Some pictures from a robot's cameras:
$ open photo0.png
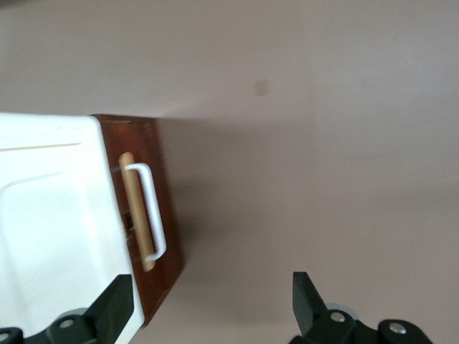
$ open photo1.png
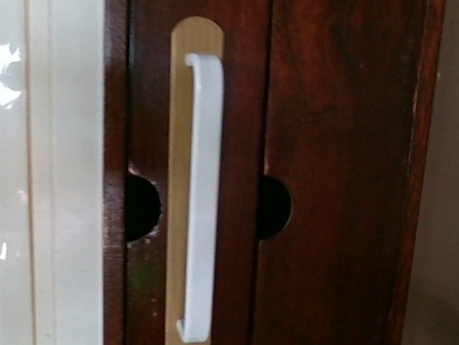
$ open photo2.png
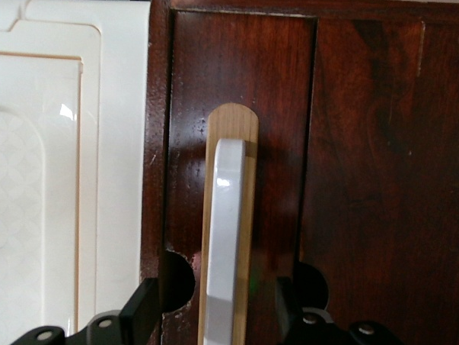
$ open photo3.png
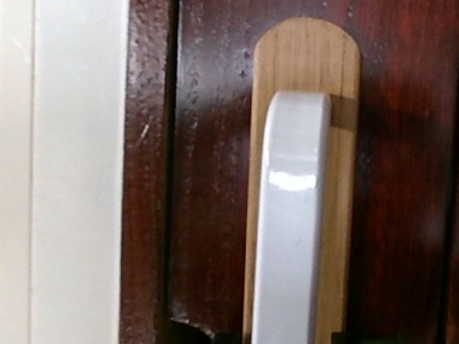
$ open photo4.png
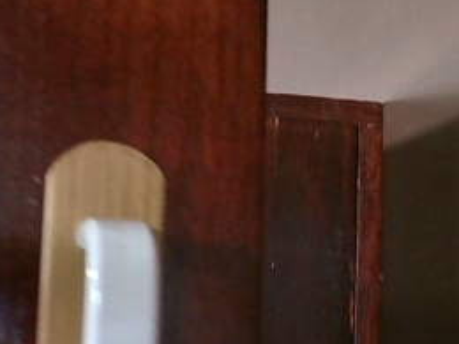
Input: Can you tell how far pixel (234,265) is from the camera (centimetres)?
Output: 17.2
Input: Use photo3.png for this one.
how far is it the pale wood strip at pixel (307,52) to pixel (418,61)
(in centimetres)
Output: 3.0
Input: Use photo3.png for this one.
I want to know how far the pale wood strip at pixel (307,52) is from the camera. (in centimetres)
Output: 14.6
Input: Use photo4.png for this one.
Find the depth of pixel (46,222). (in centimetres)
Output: 15.7
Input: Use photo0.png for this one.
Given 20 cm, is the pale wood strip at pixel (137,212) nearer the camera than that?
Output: Nope
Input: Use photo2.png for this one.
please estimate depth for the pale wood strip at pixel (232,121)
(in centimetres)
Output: 16.6
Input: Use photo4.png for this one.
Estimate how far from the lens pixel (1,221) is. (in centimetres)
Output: 15.5
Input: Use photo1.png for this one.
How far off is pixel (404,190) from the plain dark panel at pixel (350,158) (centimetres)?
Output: 4.6
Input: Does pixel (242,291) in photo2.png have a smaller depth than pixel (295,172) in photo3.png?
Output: Nope
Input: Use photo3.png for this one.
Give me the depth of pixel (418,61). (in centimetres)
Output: 14.2
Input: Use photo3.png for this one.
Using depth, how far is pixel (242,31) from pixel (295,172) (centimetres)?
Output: 5.0
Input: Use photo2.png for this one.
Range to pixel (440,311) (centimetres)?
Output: 17.1
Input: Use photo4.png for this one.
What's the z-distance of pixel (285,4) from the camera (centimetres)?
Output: 48.9
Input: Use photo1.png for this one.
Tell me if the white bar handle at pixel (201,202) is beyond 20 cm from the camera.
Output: Yep
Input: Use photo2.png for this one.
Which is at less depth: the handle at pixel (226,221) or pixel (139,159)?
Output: handle at pixel (226,221)
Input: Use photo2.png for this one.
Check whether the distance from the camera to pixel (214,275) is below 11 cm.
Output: Nope
